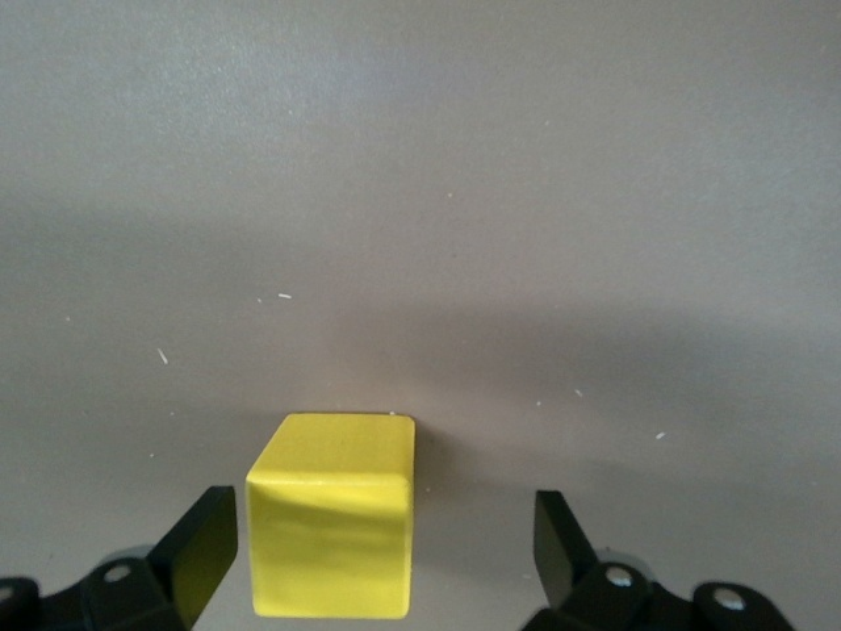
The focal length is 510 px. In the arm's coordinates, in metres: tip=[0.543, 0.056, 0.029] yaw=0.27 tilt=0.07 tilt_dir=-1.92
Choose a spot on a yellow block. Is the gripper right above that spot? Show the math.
Yellow block: at (331, 483)
Spot straight below the gripper: (390, 502)
Gap right in the image ≈ -0.016 m
Gap up in the image ≈ 0.013 m
Image right, in the arm's axes = (cos(yaw), sin(yaw)) = (cos(0.27), sin(0.27)) = (0.964, 0.267)
Image up, in the arm's axes = (-sin(yaw), cos(yaw)) = (-0.267, 0.964)
Move = gap right · image right + gap up · image up = -0.016 · (0.964, 0.267) + 0.013 · (-0.267, 0.964) = (-0.019, 0.008) m
Goal = tip + move = (0.543, 0.056) + (-0.019, 0.008) = (0.524, 0.064) m
Distance to move = √((-0.019)² + 0.008²) = 0.021 m
Lined up (within 0.02 m)? 0.021 ≥ 0.02, so no
